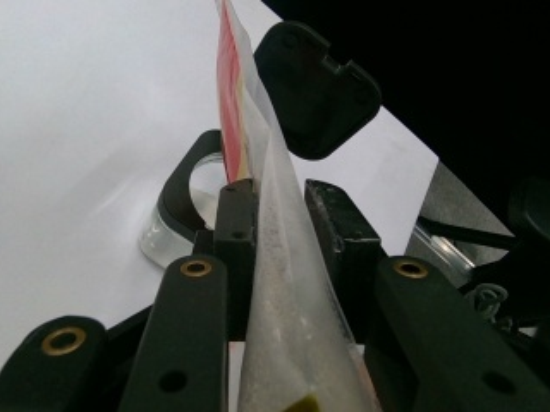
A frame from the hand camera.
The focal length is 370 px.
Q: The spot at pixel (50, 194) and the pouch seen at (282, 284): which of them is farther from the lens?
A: the spot at pixel (50, 194)
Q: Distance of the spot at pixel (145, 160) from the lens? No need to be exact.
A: approximately 29cm
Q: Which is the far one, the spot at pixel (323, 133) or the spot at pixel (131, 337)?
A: the spot at pixel (323, 133)
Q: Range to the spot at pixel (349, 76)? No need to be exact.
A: approximately 19cm
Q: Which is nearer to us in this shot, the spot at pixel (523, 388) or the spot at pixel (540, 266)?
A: the spot at pixel (523, 388)
